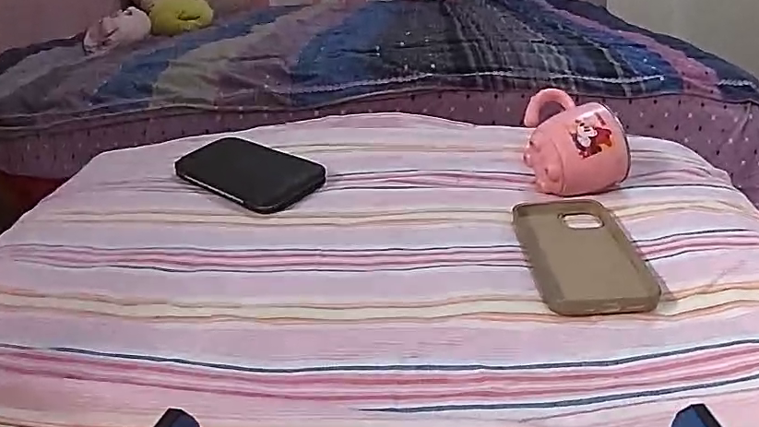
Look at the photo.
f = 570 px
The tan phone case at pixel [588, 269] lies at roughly 38 centimeters from the camera.
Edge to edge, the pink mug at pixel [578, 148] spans 9 centimeters.
